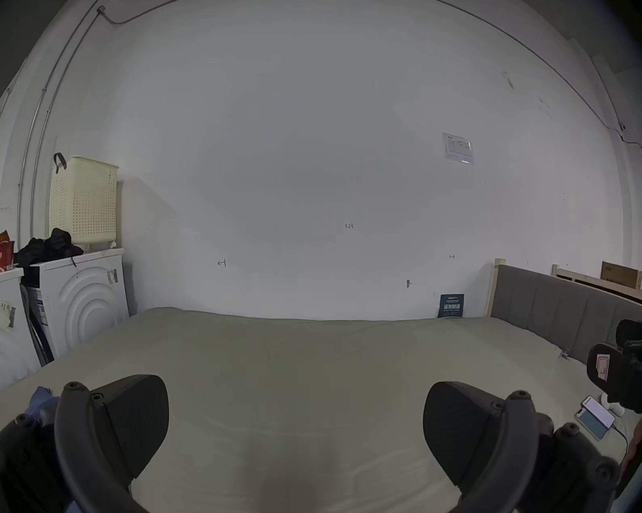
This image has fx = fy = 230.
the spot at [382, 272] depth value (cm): 115
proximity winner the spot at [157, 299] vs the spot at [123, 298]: spot at [123, 298]
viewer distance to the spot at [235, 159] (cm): 105
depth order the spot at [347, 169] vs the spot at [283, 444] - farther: spot at [347, 169]
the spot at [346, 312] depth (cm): 115
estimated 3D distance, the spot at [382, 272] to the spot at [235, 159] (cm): 94
